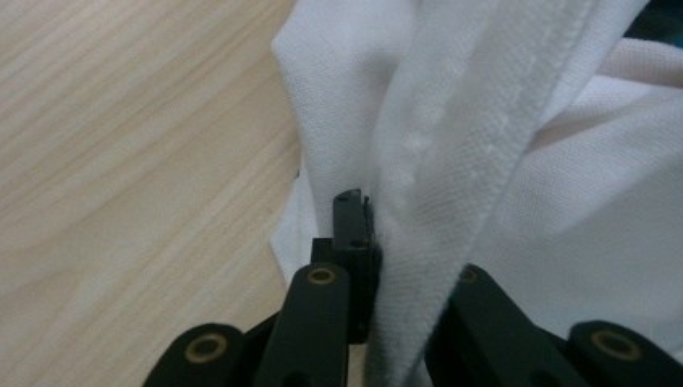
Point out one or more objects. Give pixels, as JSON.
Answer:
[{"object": "white bag", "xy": [502, 162]}]

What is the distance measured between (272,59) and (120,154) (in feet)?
0.231

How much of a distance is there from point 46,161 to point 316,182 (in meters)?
0.108

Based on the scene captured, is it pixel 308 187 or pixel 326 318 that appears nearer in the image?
pixel 326 318

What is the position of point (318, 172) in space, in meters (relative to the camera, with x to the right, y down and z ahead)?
(-0.007, -0.007, 0.111)

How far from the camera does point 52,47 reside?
0.142 metres

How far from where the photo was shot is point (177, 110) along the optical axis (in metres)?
0.138

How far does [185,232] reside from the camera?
0.425ft

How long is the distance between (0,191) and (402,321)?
154 millimetres

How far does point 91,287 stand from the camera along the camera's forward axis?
0.410ft

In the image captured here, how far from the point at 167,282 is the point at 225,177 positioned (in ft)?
0.142

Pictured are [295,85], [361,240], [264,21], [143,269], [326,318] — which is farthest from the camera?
[264,21]

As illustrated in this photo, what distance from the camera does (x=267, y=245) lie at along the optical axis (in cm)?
13.0

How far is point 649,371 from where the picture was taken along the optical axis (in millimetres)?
51

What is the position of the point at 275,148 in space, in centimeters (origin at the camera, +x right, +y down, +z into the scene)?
(-2.6, -1.8, 13.7)

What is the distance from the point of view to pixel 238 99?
0.140 m

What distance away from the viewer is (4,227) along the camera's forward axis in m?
0.128
